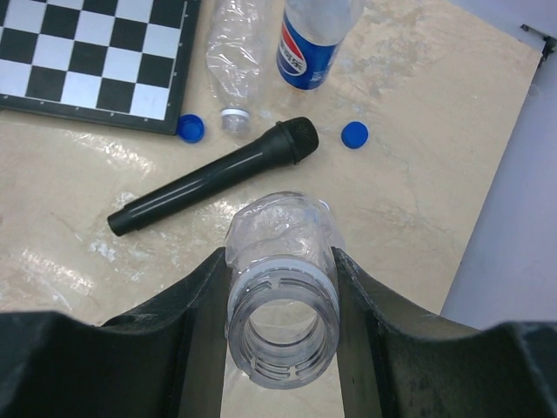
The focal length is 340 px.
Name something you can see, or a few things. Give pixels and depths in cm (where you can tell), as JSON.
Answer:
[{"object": "black microphone", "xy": [218, 173], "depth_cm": 35.2}, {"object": "logo bottle", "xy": [305, 39], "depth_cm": 26.4}, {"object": "clear bottle", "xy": [279, 253]}]

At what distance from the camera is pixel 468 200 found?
0.416 metres

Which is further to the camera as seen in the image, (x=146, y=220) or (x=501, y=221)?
(x=501, y=221)

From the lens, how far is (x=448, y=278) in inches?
15.86

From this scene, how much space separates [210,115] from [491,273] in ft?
1.256

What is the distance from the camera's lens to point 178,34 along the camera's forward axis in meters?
0.376

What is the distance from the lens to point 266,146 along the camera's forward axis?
35.3 centimetres

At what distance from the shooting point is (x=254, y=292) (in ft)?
0.311

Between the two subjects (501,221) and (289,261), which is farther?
(501,221)

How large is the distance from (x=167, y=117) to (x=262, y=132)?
0.343 ft

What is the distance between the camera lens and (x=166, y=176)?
1.238ft

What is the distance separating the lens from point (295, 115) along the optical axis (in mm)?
402

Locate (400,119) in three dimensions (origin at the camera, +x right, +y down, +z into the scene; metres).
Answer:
(0.141, -0.116, 0.418)

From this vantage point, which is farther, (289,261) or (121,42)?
(121,42)

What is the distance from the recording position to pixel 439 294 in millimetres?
399

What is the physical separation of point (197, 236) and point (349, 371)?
11.59 inches

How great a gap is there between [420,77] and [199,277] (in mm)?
423

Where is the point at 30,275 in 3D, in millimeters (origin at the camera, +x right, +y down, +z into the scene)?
(-264, 64, 351)
